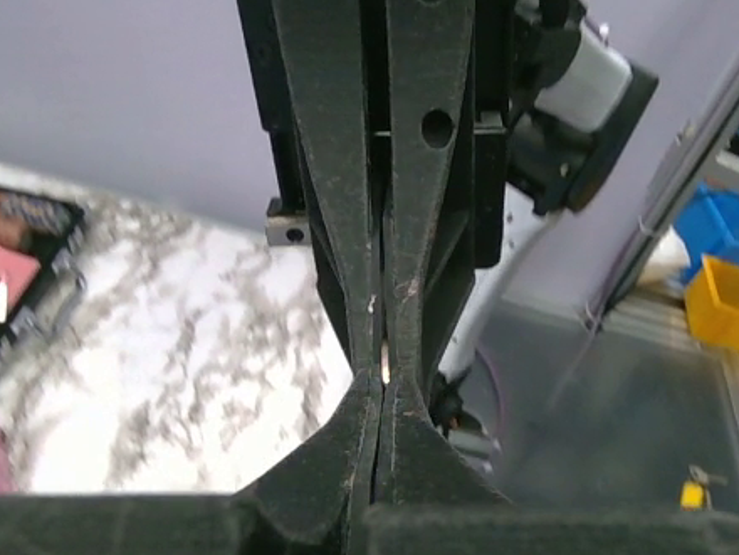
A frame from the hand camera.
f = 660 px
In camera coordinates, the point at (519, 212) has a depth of 550 mm.
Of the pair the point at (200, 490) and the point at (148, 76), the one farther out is the point at (148, 76).
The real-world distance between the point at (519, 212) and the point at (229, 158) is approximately 496 mm.
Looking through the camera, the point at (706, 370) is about 935 mm away.
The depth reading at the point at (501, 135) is 191 mm.
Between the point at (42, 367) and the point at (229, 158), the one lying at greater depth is the point at (229, 158).
